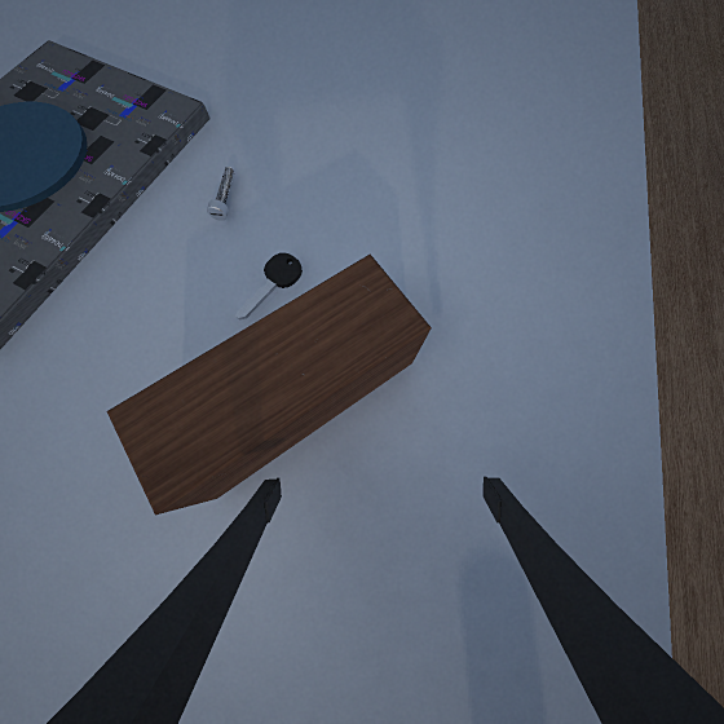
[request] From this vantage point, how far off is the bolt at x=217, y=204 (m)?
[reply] That's 0.190 m.
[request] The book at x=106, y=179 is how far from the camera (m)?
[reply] It's roughly 0.195 m from the lens.
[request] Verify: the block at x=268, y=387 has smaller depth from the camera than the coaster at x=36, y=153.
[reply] yes
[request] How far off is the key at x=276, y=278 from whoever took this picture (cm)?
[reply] 18.4 cm, roughly.
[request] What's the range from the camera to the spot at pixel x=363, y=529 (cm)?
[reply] About 14.8 cm.
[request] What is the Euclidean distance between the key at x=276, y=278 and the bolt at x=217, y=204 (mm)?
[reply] Straight line: 59 mm.
